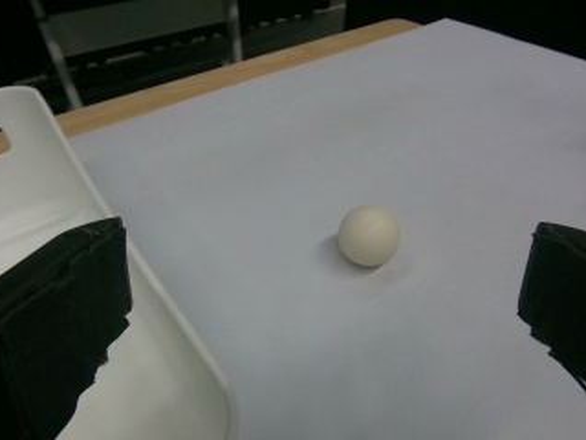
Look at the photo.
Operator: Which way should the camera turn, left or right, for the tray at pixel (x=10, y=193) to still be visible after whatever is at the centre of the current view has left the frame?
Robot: left
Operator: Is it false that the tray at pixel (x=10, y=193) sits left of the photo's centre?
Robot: no
